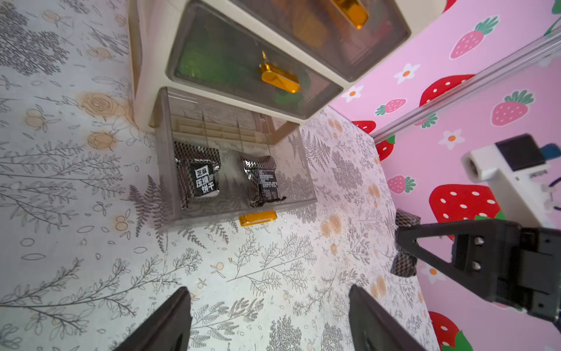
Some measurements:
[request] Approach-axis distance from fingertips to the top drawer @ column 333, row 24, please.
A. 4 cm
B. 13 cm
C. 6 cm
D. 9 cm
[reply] B
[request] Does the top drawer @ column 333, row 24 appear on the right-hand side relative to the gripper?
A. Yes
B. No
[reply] A
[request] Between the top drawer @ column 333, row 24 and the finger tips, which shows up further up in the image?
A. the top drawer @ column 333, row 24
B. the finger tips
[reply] A
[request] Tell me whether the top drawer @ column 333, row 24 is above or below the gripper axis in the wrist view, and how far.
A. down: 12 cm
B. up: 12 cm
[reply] B
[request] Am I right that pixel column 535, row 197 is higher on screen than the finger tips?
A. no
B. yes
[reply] B
